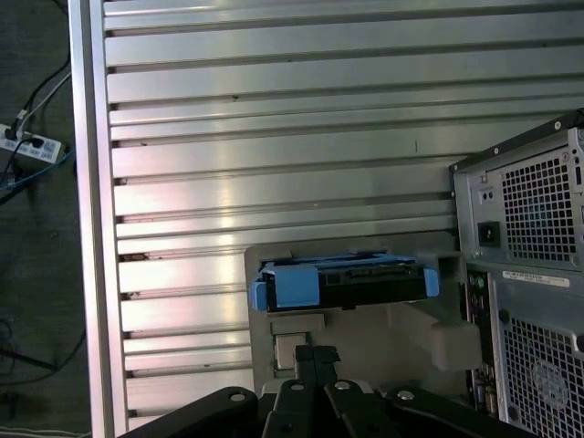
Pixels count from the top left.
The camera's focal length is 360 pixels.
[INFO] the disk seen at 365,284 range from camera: 8.8 inches
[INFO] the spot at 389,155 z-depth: 15.2 inches
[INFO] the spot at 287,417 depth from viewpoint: 3.7 inches
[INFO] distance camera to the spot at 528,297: 10.8 inches
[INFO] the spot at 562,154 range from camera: 9.8 inches
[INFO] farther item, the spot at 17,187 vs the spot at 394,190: The spot at 17,187
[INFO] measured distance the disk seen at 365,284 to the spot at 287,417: 5.5 inches
